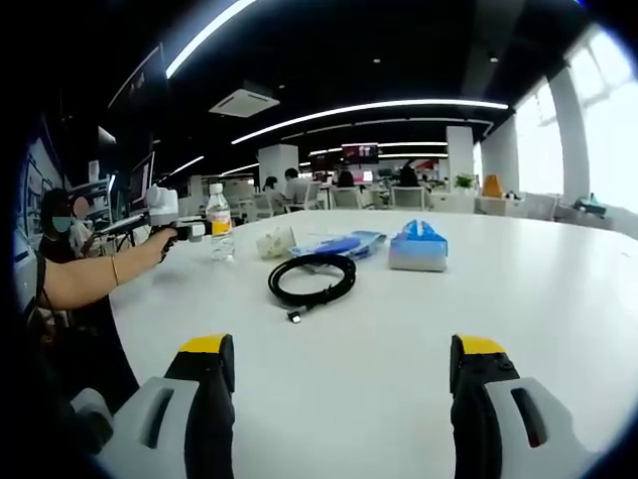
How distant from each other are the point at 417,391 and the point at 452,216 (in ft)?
3.037

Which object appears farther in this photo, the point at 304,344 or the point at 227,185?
the point at 227,185

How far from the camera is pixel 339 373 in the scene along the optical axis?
0.154 m

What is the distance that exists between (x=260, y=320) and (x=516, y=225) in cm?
98.6

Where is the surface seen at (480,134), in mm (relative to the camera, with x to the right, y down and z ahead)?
(3791, -2563, 3546)

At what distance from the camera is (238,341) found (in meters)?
0.200

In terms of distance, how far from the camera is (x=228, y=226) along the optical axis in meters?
0.448

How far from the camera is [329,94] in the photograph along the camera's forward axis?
3.299 metres

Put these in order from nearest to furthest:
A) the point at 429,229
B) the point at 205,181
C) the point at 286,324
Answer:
the point at 286,324 → the point at 429,229 → the point at 205,181

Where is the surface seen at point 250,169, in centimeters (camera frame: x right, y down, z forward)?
(-182.3, -182.6, 521.1)

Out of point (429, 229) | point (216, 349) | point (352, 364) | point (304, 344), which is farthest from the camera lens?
point (429, 229)

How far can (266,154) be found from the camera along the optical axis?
4662 mm

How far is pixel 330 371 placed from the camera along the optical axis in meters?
0.157

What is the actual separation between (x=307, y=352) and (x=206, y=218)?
1.274ft

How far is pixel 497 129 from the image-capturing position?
288.7cm

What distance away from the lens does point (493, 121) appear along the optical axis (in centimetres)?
294.3

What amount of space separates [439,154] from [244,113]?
14.966ft

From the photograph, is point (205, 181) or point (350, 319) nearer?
point (350, 319)

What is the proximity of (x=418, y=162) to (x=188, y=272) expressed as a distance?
5530mm

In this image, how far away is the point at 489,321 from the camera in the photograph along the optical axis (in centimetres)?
17.3

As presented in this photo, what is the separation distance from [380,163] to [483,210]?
316.7 centimetres

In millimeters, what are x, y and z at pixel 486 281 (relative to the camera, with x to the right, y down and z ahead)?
(265, 67, 258)

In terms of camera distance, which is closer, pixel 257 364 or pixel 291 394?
pixel 291 394
